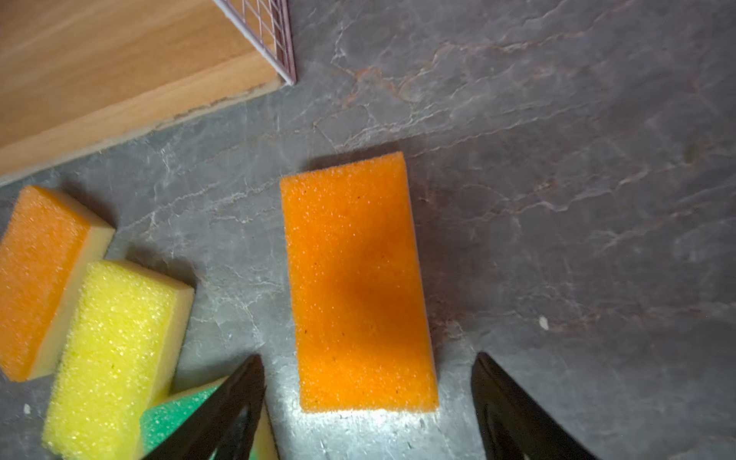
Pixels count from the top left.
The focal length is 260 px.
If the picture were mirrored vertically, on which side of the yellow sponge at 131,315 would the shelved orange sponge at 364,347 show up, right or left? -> right
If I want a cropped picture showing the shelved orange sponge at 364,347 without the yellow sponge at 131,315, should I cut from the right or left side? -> left
